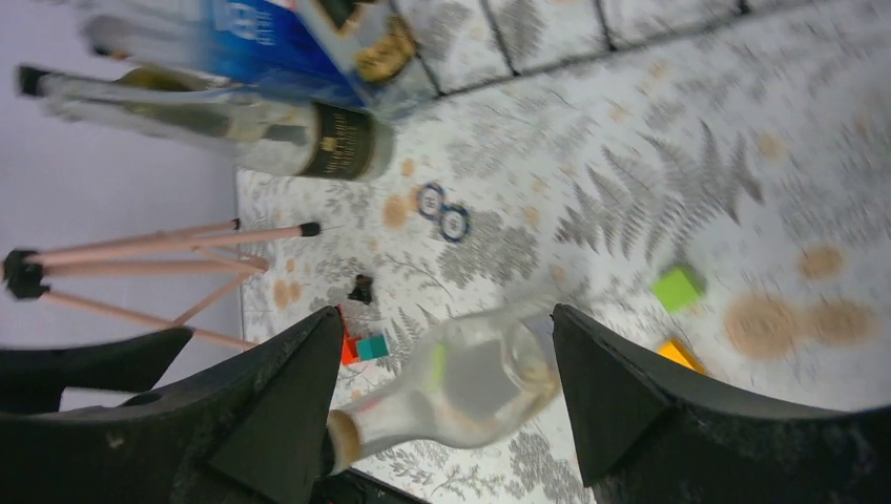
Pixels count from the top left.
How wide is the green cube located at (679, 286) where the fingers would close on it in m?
~0.030 m
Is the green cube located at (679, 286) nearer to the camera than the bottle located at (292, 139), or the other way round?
The green cube
